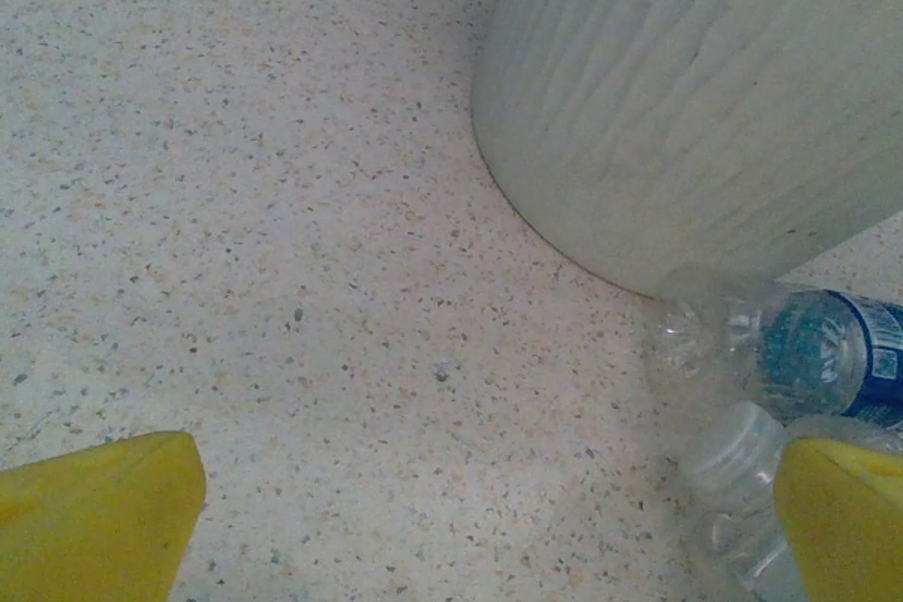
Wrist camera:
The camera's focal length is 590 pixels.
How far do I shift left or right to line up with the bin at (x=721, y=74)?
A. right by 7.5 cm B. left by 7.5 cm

A.

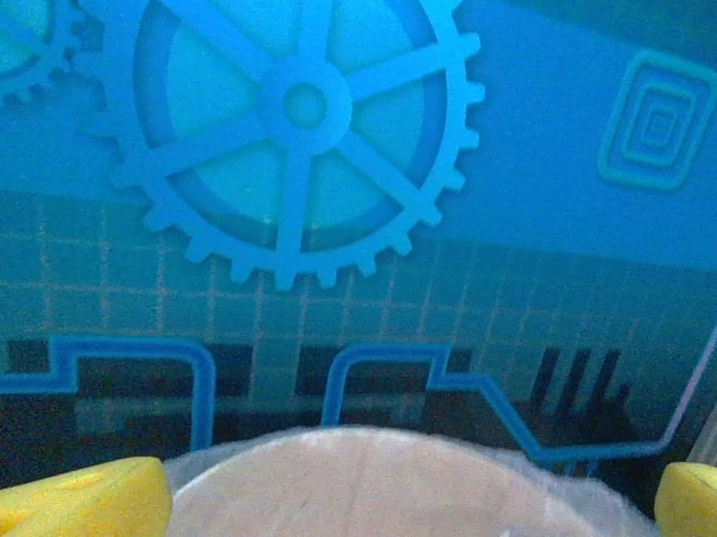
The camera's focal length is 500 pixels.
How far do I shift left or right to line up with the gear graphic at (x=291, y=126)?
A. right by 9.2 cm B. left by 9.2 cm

B.

